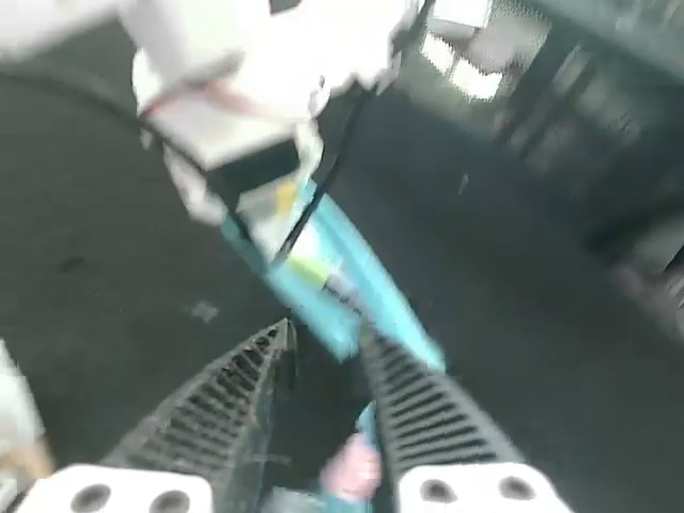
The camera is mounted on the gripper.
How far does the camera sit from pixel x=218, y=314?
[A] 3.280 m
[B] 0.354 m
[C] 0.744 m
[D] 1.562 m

[B] 0.354 m

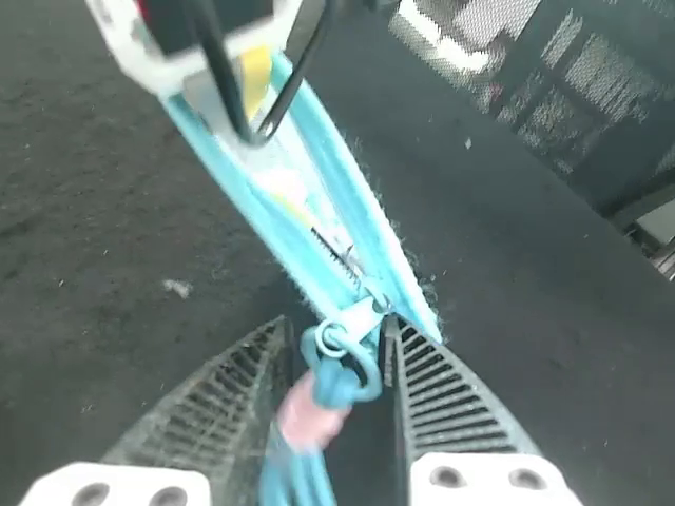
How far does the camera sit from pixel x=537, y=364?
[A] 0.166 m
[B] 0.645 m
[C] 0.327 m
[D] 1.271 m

[C] 0.327 m

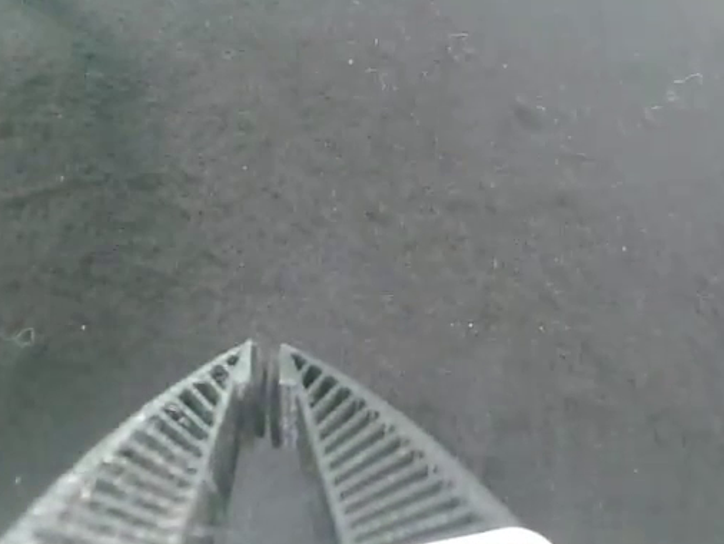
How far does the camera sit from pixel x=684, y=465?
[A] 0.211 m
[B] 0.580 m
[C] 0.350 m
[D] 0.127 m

[A] 0.211 m

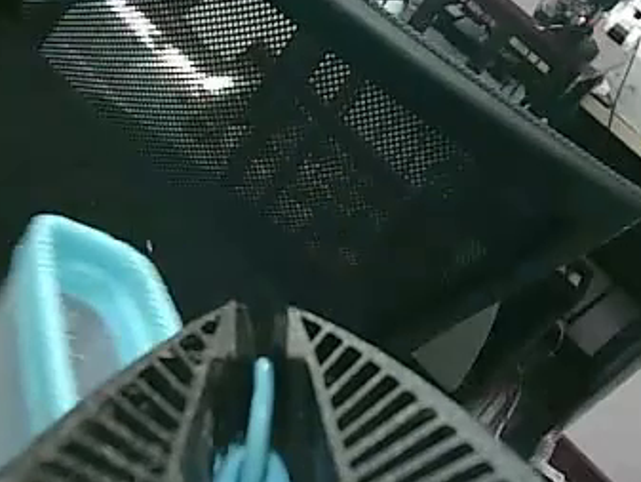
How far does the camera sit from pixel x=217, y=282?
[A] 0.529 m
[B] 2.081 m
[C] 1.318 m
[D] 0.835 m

[A] 0.529 m

